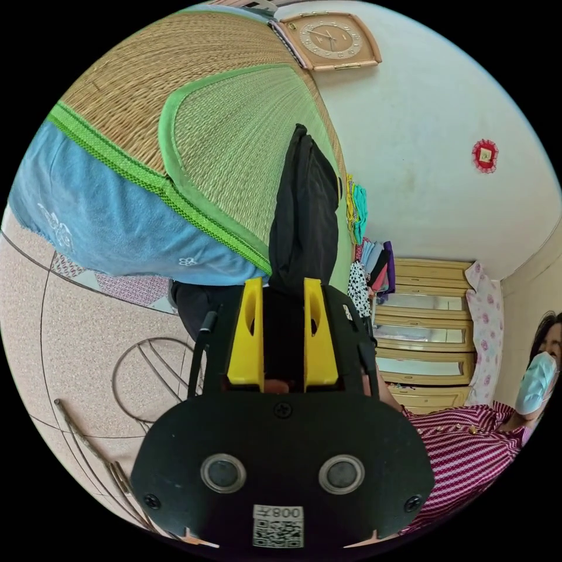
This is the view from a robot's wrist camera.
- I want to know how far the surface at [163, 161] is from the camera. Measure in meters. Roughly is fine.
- About 0.08 m.
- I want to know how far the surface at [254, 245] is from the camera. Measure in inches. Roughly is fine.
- About 7 in.
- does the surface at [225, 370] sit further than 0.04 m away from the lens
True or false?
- True.
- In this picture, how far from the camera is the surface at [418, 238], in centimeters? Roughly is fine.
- About 125 cm.
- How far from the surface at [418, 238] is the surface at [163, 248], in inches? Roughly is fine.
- About 74 in.
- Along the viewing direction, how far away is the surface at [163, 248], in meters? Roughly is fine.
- About 0.13 m.
